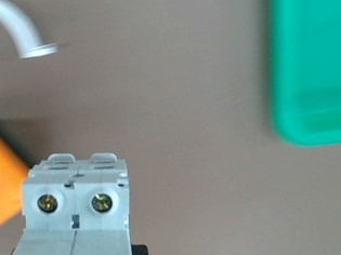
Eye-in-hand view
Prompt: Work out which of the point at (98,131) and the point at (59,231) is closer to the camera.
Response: the point at (59,231)

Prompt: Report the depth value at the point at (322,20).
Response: 0.422 meters

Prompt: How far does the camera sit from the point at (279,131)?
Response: 0.436 meters

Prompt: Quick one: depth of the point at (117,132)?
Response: 0.440 meters

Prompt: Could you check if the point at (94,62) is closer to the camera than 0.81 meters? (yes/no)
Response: yes

